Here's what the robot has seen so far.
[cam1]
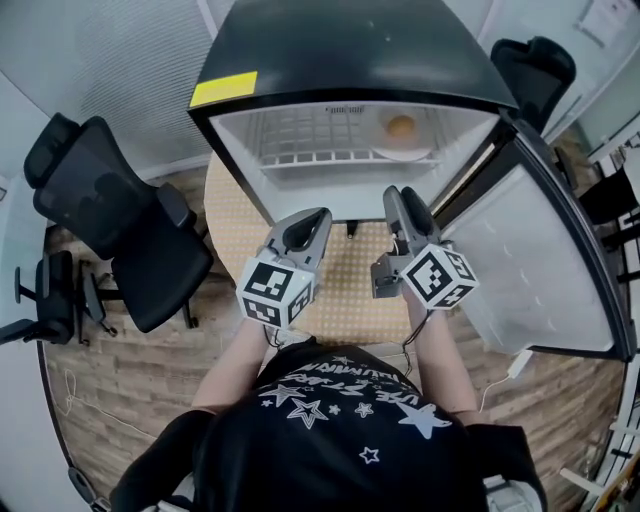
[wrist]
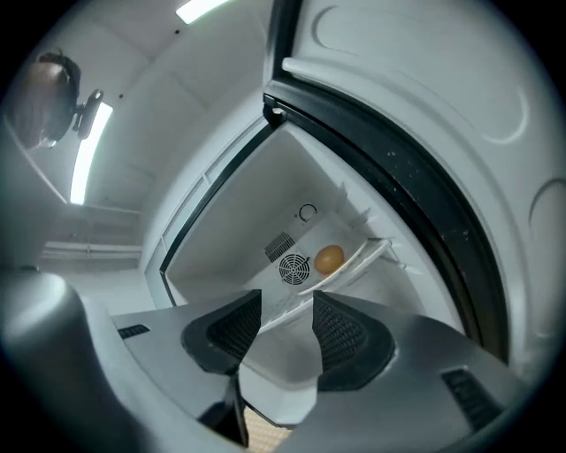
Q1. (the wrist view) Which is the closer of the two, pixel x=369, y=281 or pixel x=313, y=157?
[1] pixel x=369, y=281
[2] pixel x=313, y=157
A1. 2

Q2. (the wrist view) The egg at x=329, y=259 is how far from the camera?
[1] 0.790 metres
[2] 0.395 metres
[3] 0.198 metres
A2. 3

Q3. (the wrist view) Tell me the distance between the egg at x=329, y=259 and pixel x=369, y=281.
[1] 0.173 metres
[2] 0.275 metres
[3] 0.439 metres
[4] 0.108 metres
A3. 1

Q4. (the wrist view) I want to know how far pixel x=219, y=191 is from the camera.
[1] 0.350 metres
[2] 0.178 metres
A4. 2

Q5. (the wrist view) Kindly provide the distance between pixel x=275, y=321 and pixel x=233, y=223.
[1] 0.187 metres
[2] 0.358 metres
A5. 1

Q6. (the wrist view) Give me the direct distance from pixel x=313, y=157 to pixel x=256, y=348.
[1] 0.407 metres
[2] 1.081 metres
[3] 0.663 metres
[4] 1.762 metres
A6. 1

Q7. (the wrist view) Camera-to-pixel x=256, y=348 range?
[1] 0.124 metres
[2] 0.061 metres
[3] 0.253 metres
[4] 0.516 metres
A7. 3

